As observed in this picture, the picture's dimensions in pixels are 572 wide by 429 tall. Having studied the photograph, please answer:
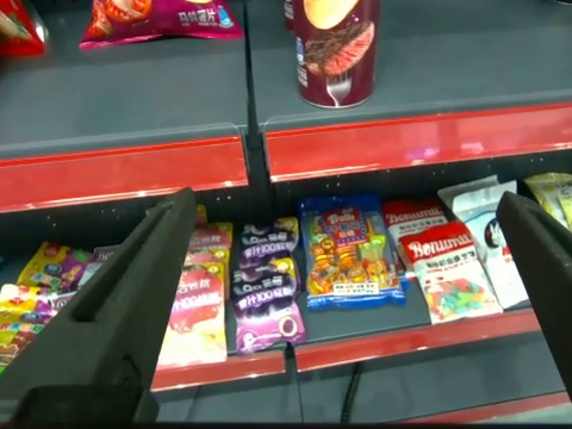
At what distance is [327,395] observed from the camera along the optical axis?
0.926 metres

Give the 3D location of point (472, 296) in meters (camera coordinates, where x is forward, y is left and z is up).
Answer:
(0.616, -0.315, -0.138)

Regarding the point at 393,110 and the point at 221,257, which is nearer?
the point at 393,110

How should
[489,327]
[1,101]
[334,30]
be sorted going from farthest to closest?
[489,327] → [1,101] → [334,30]

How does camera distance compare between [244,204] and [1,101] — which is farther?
[244,204]

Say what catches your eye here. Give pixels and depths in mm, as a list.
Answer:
- blue packet (349,257): 667 mm
- red-and-white packet (446,268): 634 mm

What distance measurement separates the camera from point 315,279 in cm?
64.3

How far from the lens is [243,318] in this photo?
62.8cm

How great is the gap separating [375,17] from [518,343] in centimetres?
100.8

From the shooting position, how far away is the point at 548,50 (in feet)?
1.175

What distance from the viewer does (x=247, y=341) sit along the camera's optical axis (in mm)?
605

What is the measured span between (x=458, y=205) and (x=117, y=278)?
2.300ft

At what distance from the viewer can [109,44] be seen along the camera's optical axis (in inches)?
17.44

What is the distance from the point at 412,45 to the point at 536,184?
57.5 centimetres

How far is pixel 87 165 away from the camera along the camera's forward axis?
12.30 inches

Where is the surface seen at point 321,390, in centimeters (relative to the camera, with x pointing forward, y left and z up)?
(93.5, -9.0, -43.4)

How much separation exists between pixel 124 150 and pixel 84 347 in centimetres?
26.3

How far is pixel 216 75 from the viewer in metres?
0.373
